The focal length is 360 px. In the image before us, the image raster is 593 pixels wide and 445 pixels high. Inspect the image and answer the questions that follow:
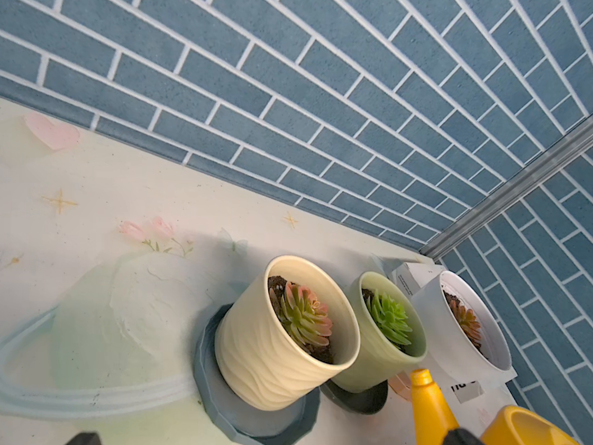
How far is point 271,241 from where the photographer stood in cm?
51.6

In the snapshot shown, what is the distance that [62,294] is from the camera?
27.8 centimetres

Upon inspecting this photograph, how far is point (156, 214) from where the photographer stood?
0.401 meters

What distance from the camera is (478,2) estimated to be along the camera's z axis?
484mm

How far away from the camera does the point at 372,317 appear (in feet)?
1.182

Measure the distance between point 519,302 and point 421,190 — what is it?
0.298m

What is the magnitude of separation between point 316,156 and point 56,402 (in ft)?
1.535

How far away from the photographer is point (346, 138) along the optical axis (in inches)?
23.17

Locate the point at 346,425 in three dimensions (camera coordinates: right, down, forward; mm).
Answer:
(53, 207, 385)

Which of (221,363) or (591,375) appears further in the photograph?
(591,375)

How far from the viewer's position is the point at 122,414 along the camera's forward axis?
25.3cm

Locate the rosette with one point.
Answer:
[466, 321]

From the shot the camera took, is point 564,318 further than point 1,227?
Yes

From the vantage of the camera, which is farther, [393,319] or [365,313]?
[393,319]

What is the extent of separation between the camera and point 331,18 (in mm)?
439

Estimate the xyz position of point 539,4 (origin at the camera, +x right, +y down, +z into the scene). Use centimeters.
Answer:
(32.4, -27.3, 51.4)

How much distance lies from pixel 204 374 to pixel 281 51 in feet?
1.182

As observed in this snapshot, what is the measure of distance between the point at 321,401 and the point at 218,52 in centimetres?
39.4
